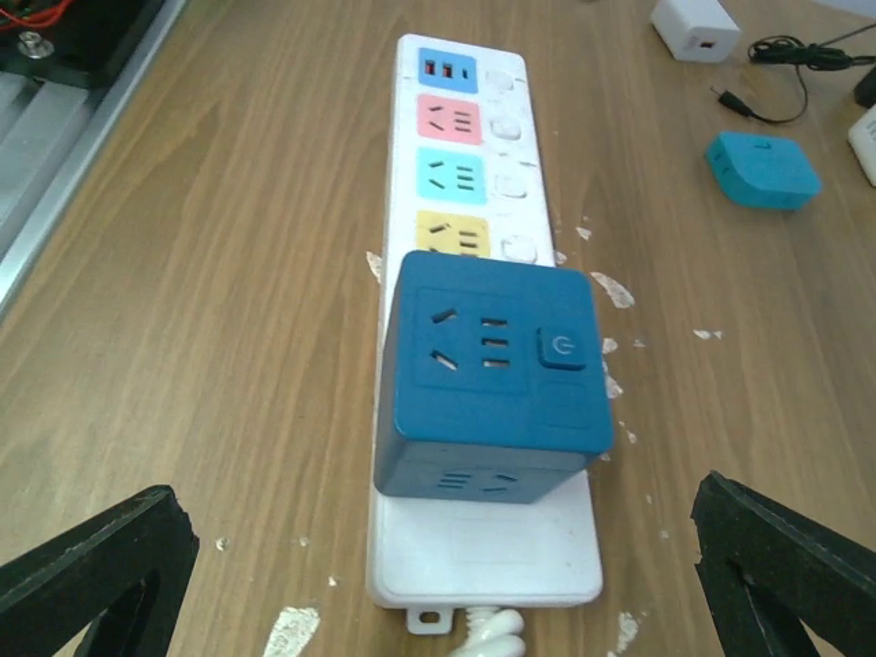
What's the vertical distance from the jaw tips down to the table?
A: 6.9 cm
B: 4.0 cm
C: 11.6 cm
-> C: 11.6 cm
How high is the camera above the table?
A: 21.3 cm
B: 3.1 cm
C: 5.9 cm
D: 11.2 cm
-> A: 21.3 cm
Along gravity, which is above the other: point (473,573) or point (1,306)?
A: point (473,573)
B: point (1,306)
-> A: point (473,573)
